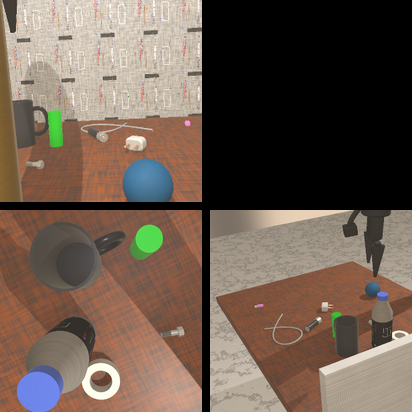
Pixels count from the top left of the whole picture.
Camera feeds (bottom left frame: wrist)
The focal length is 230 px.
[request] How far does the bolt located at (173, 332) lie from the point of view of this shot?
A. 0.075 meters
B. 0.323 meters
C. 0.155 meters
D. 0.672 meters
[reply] B
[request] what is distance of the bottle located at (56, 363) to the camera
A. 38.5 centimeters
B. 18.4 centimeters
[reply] B
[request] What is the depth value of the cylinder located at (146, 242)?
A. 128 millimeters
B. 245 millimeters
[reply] B
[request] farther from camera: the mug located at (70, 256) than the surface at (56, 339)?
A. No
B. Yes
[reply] B
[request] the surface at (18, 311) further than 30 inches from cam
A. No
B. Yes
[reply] A
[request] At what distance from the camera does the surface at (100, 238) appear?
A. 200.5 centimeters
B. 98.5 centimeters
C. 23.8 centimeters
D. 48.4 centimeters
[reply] C
